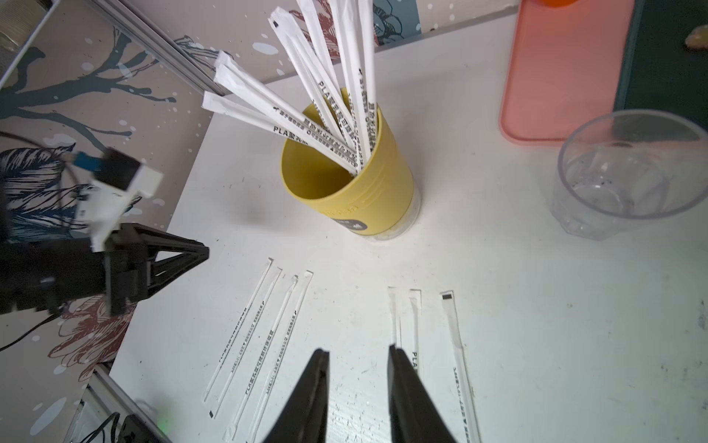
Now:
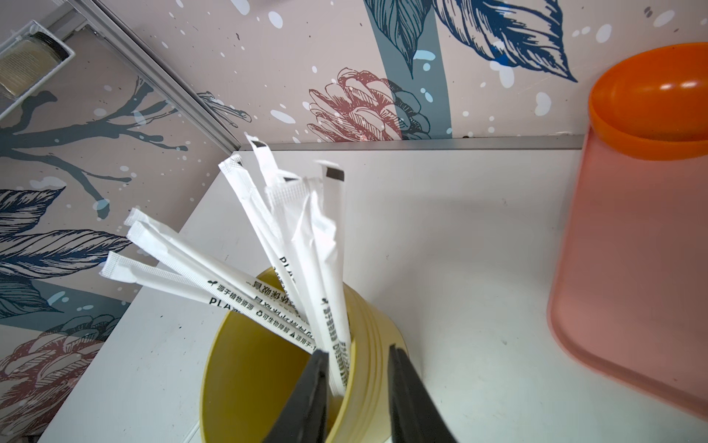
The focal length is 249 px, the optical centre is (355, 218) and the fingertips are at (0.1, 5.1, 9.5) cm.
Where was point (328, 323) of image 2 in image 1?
[362, 92]
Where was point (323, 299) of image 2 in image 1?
[359, 70]
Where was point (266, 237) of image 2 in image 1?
[308, 66]
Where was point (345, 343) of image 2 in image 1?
[373, 106]
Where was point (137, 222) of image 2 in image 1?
[222, 65]
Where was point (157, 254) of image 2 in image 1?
[238, 89]
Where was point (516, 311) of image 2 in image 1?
[479, 132]
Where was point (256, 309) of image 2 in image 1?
[306, 129]
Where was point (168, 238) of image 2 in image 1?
[243, 75]
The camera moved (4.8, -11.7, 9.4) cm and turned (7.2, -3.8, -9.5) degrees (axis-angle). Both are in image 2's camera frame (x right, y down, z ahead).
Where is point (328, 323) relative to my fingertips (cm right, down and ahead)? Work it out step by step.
Same point in image 1: (362, 92)
Lens distortion: small, but non-square pixels can throw off triangulation
Depth ≈ 11.9 cm
Right of the camera ≈ -1.3 cm
Down from the camera ≈ 4.7 cm
From the fingertips = (right, down, depth) - fingertips = (-1.3, 4.7, 11.9) - (0.1, 5.1, 9.5) = (-1.4, -0.4, 2.4) cm
Between the fingers? no
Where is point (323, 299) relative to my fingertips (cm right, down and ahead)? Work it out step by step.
Same point in image 1: (359, 70)
Lens distortion: small, but non-square pixels can throw off triangulation
Depth ≈ 11.1 cm
Right of the camera ≈ -1.4 cm
Down from the camera ≈ 3.4 cm
From the fingertips = (right, down, depth) - fingertips = (-1.4, 3.4, 11.1) - (0.1, 5.1, 9.5) = (-1.5, -1.7, 1.6) cm
Between the fingers? no
